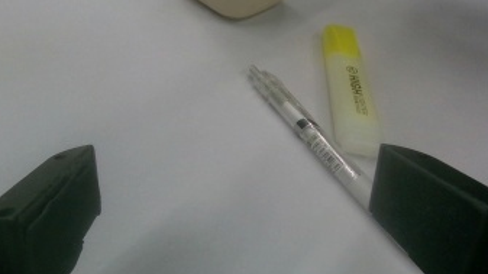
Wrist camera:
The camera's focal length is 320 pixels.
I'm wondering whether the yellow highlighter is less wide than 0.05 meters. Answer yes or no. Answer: yes
